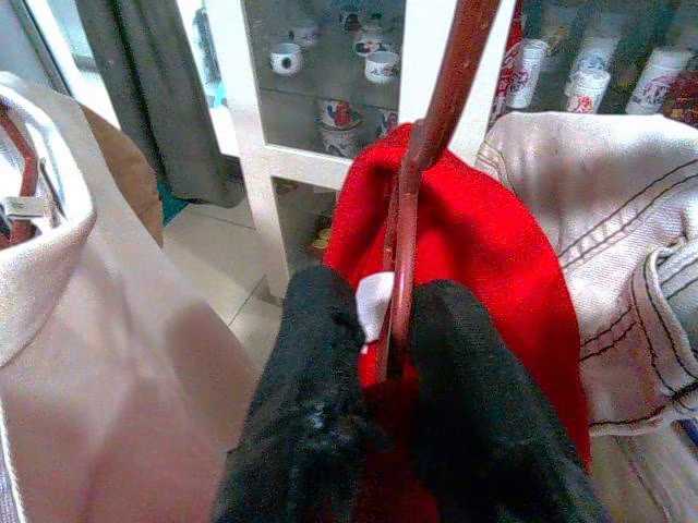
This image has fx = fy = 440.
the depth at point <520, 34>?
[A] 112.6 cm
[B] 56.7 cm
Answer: B
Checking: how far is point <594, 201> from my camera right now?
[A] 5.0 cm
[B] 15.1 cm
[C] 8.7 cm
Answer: B
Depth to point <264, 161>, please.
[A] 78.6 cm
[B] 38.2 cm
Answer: A
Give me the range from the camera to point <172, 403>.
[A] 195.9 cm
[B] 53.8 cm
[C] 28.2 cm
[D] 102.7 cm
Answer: C
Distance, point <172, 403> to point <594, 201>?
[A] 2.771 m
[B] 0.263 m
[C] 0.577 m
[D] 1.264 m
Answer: B
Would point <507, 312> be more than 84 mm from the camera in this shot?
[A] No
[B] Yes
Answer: B
